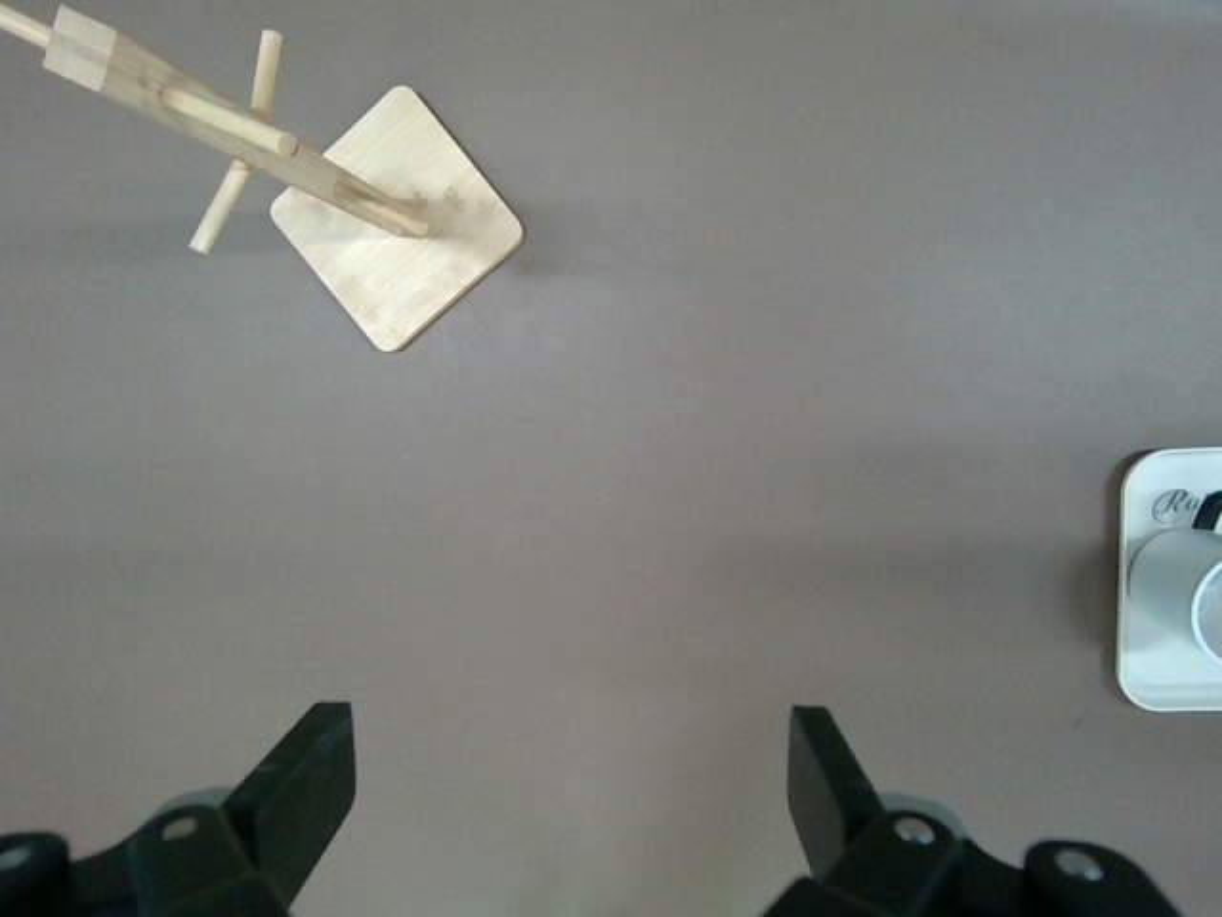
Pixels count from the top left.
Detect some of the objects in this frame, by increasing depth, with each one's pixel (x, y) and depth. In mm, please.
wooden mug rack: [394, 216], 517 mm
white mug: [1175, 577], 549 mm
white tray: [1161, 491], 598 mm

